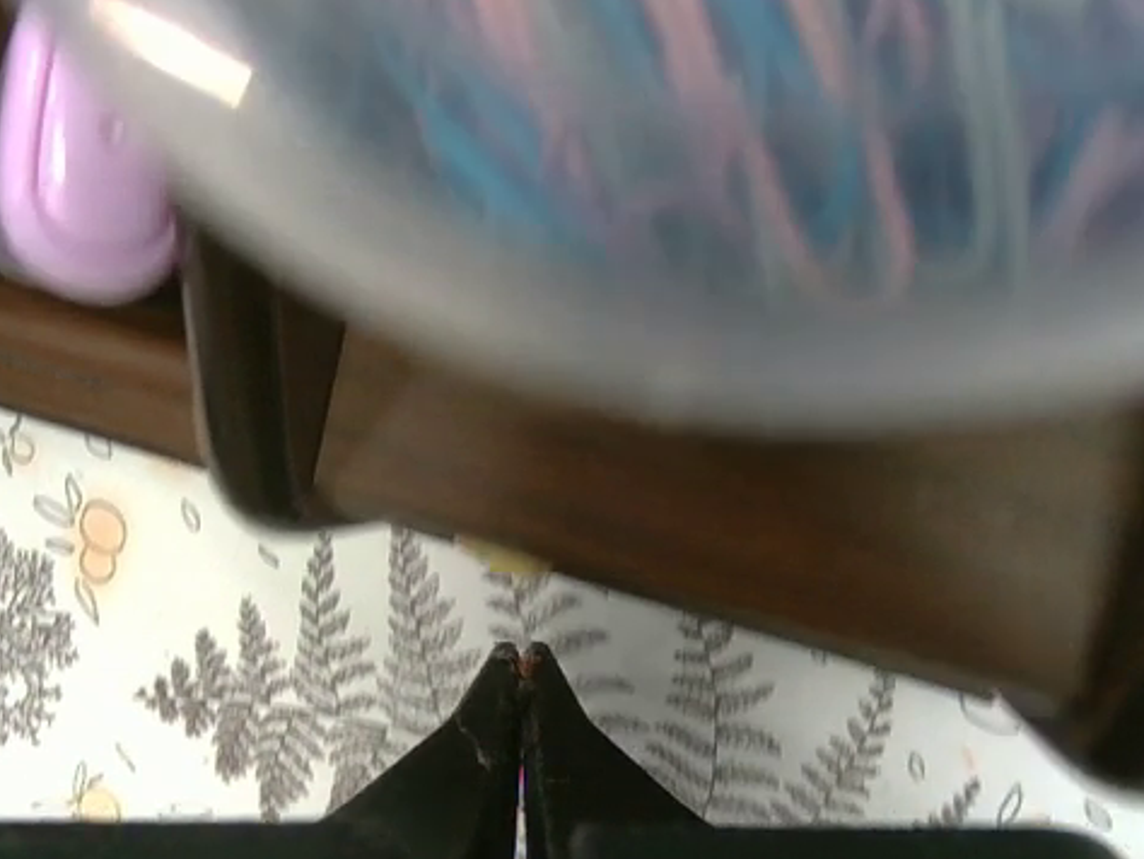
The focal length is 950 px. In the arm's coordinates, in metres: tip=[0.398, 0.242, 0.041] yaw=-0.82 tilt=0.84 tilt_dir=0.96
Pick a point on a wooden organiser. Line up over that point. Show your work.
Wooden organiser: pixel (1094, 568)
Spot straight below the gripper: (553, 641)
Gap right in the picture ~ 0.062 m
Gap up in the picture ~ 0.022 m
Picture right, in the arm's axes = (cos(yaw), sin(yaw)) = (cos(-0.82), sin(-0.82)) = (0.682, -0.731)
Picture up, in the arm's axes = (-sin(yaw), cos(yaw)) = (0.731, 0.682)
Move = gap right * picture right + gap up * picture up = 0.062 * (0.682, -0.731) + 0.022 * (0.731, 0.682) = (0.058, -0.030) m
Goal = tip + move = (0.398, 0.242) + (0.058, -0.030) = (0.456, 0.212) m
Distance to move = sqrt(0.058**2 + (-0.030)**2) = 0.065 m
Lined up before moving (within 0.02 m)? 0.065 >= 0.02, so no
